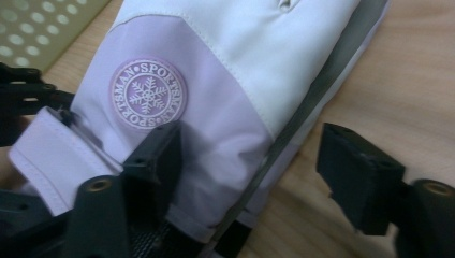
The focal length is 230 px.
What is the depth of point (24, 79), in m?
0.159
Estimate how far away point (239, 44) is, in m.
0.096
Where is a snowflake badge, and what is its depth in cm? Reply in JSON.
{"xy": [149, 88], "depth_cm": 9.6}
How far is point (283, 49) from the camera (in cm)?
9.3
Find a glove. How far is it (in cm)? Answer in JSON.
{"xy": [213, 63], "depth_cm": 9.6}
